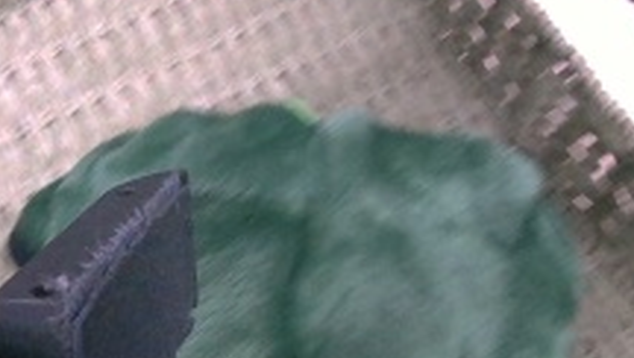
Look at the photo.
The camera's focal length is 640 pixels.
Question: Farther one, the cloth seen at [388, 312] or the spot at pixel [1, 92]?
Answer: the spot at pixel [1, 92]

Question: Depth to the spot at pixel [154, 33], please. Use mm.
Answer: approximately 264 millimetres

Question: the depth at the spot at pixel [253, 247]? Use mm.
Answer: approximately 175 millimetres

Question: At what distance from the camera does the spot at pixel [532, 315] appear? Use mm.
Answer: approximately 171 millimetres

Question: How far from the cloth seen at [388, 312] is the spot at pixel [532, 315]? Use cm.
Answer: approximately 4.1 centimetres

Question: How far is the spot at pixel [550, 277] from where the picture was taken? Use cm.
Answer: approximately 17.1 centimetres

